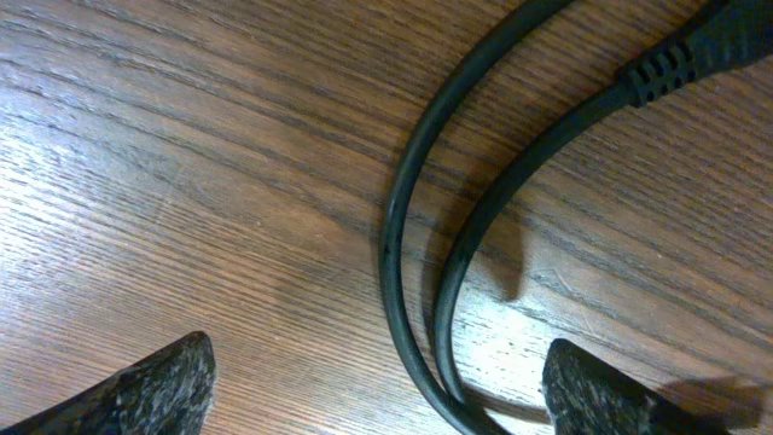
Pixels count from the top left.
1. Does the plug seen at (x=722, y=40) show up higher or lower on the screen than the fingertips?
higher
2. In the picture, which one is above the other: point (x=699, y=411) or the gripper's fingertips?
the gripper's fingertips
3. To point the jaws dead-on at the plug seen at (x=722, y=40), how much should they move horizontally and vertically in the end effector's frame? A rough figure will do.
right: 0.07 m, up: 0.07 m
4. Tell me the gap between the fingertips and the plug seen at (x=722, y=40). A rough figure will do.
0.10 m
